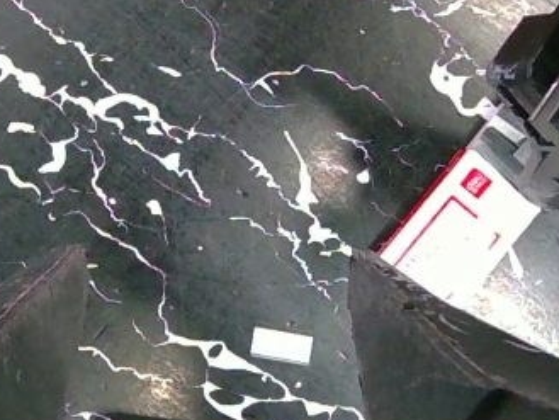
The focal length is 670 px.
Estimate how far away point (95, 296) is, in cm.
28.2
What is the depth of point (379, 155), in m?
0.287
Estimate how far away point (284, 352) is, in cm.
28.0
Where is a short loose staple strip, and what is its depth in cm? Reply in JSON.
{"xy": [282, 346], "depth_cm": 28.0}
